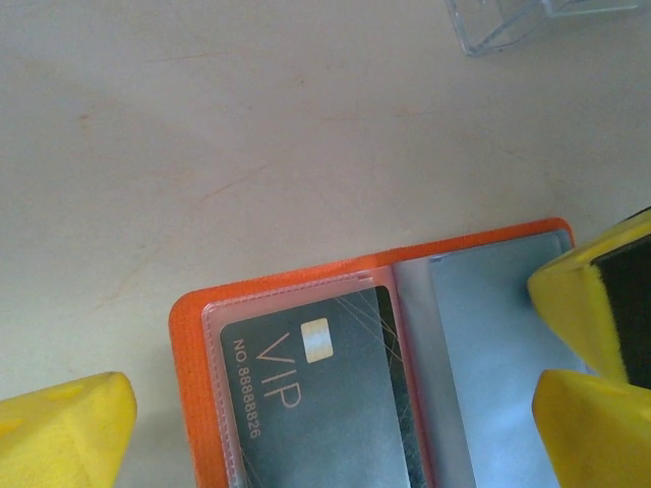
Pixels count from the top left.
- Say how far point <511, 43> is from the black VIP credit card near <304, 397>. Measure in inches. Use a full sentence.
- The distance separating point <511, 43> and the black VIP credit card near <304, 397> is roughly 6.0 in.
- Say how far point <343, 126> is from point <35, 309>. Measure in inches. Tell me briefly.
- The distance separating point <343, 126> and point <35, 309> is roughly 4.5 in.
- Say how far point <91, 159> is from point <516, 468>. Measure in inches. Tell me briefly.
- The distance separating point <91, 159> and point <516, 468> is roughly 6.6 in.
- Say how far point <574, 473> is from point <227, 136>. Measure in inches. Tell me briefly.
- The distance separating point <574, 473> and point <227, 136> is roughly 5.1 in.
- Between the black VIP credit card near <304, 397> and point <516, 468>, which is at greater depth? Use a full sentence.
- In this photo, of the black VIP credit card near <304, 397> and point <516, 468>, the more distant one is point <516, 468>.
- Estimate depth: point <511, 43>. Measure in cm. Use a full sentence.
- Relative to the camera, point <511, 43> sits at a depth of 15.6 cm.
